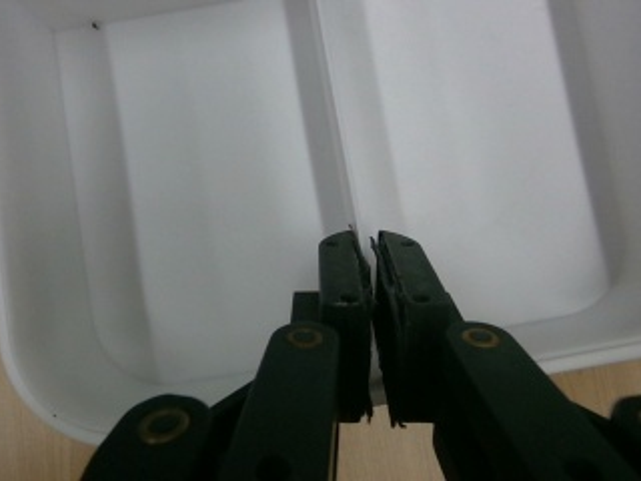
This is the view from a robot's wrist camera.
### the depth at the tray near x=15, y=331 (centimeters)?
14

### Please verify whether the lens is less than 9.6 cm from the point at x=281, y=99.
no

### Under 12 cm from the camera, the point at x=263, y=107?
no

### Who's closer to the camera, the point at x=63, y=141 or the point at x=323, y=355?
point at x=323, y=355

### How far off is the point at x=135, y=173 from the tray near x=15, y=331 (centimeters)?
8

